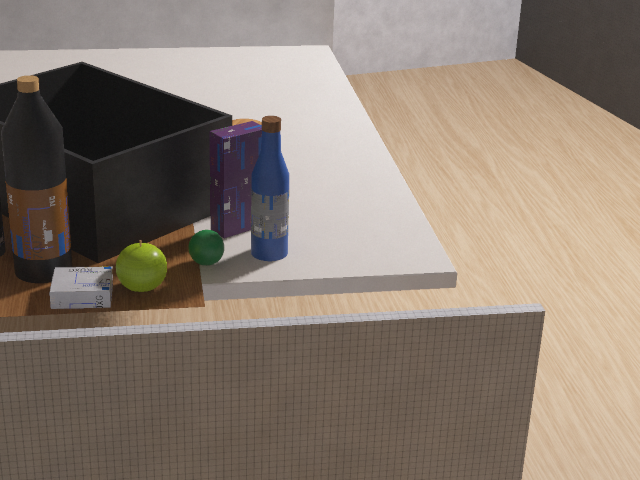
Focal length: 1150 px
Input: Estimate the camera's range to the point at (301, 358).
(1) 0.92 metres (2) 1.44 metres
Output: 2
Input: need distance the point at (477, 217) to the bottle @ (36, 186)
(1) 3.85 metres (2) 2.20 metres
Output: 2
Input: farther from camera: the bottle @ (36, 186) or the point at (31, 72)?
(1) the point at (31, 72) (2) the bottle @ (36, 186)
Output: 1
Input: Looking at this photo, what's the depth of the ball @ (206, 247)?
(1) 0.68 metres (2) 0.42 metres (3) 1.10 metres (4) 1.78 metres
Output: 4
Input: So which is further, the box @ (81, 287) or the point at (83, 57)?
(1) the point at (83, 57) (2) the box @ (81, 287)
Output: 1
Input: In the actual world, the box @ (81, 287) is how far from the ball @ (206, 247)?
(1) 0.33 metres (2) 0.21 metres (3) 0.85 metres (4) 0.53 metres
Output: 2
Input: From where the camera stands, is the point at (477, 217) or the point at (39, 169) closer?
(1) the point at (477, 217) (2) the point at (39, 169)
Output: 2
